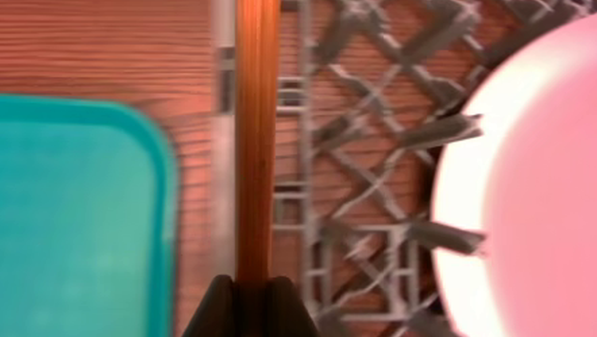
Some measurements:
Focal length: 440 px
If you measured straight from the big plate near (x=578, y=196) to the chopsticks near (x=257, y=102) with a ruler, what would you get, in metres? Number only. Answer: 0.263
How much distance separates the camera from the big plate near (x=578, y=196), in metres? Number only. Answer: 0.275
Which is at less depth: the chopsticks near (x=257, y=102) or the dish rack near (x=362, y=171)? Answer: chopsticks
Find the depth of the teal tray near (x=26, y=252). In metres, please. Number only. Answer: 0.258
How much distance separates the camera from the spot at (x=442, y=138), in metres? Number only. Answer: 0.234
